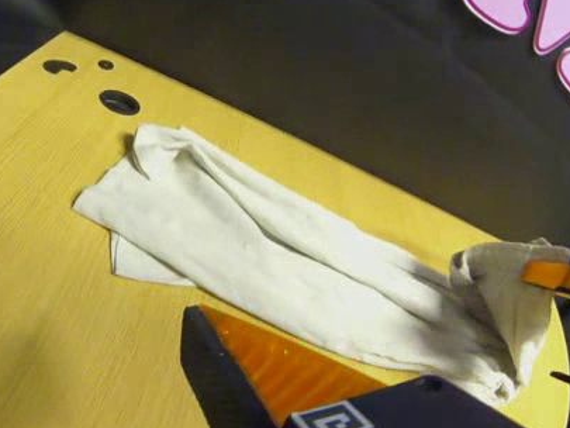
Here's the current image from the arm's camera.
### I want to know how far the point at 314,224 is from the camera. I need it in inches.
~21.8 in.

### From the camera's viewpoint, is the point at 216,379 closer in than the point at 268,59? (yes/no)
Yes.

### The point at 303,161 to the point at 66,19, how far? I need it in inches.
~17.1 in.

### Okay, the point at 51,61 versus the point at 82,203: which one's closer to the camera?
The point at 82,203.

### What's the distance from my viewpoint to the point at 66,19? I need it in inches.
~21.5 in.

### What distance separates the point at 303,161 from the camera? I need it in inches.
~26.8 in.

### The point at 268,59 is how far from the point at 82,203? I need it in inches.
~13.9 in.

